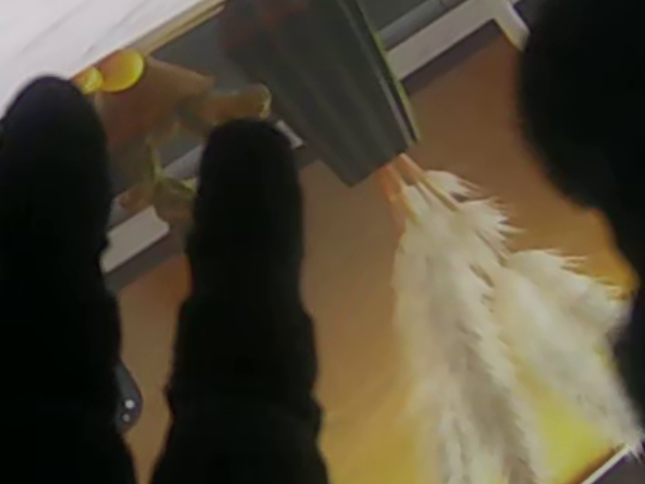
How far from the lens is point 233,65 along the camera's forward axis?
2.256ft

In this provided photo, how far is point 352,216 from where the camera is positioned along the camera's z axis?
0.729 metres

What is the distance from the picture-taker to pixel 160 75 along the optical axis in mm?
661

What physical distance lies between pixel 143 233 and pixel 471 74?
33.1 cm

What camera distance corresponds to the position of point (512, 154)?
30.92 inches

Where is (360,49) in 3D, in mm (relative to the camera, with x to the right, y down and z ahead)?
(32, -168, 733)

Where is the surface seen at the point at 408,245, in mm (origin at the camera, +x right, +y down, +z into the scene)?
(66, 1, 745)

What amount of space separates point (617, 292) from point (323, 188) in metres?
0.266

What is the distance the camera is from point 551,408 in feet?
2.603

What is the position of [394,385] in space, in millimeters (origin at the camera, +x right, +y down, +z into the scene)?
(53, 119, 750)

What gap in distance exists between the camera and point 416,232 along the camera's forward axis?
29.41 inches

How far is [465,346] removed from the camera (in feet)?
2.513

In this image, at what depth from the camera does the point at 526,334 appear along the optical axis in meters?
0.782

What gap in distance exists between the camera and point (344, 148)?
2.383ft
